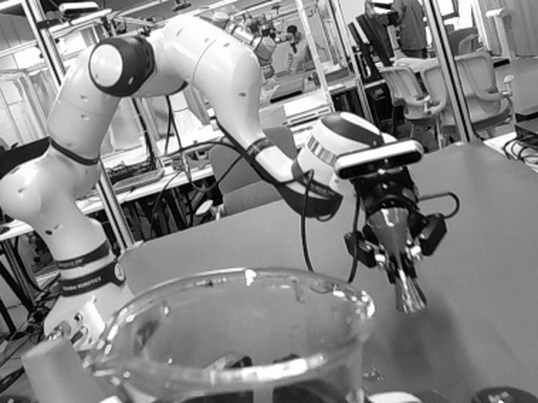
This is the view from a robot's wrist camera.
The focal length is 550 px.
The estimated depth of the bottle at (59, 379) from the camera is 23.6 inches.
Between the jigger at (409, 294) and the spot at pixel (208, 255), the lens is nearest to the jigger at (409, 294).
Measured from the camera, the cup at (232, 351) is 5.9 inches away.
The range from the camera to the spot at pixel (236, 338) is 6.0 inches.
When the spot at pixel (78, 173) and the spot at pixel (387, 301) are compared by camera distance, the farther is the spot at pixel (78, 173).
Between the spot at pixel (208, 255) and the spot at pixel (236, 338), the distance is 53.8 inches.
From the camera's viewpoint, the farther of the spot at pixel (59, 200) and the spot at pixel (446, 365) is the spot at pixel (59, 200).
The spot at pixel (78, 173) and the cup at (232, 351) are 39.7 inches apart.
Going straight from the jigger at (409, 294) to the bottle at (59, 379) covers 17.3 inches.
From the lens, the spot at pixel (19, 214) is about 40.3 inches away.
